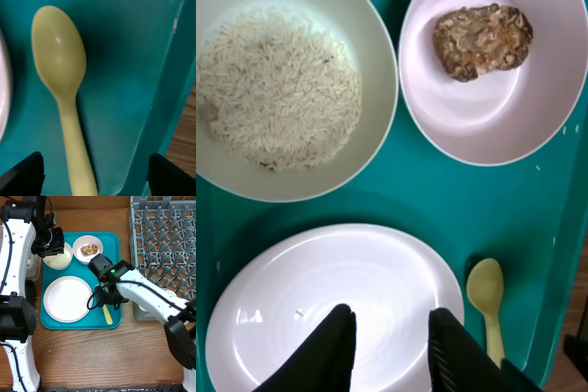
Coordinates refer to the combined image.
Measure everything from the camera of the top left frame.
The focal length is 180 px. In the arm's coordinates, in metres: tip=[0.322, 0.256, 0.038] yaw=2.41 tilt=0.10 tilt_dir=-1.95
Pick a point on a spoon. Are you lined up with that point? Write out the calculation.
Spoon: pixel (61, 64)
Where the gripper would land: (97, 125)
Gap right in the image ≈ -0.021 m
Gap up in the image ≈ 0.048 m
Image right, in the arm's axes = (cos(yaw), sin(yaw)) = (cos(2.41), sin(2.41)) = (-0.744, 0.668)
Image up, in the arm's axes = (-sin(yaw), cos(yaw)) = (-0.668, -0.744)
Move = gap right × image right + gap up × image up = -0.021 × (-0.744, 0.668) + 0.048 × (-0.668, -0.744) = (-0.016, -0.050) m
Goal = tip + move = (0.322, 0.256) + (-0.016, -0.050) = (0.306, 0.206) m
Distance to move = √((-0.016)² + (-0.050)²) = 0.052 m
Lined up (within 0.02 m)? 0.052 ≥ 0.02, so no
